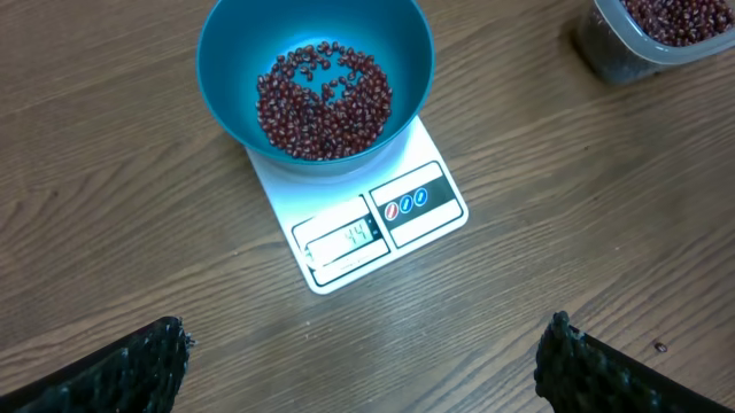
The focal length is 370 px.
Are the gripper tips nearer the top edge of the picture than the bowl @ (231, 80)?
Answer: no
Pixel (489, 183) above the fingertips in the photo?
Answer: yes
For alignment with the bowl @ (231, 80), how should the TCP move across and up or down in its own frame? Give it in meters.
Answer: left: 0.108 m, up: 0.033 m
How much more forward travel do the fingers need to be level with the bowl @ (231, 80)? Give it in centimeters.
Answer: 23.5 cm
